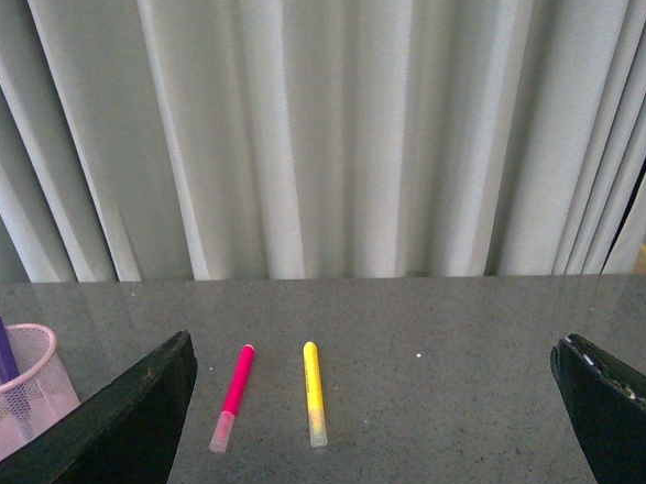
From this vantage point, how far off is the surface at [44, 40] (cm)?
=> 47.9 centimetres
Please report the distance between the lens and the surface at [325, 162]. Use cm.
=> 62.5 centimetres
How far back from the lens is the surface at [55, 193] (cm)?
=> 58.3 centimetres
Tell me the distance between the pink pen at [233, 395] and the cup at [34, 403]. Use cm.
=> 17.3 centimetres
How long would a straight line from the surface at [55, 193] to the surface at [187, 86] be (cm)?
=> 23.2 centimetres
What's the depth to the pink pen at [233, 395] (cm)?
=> 44.9 centimetres
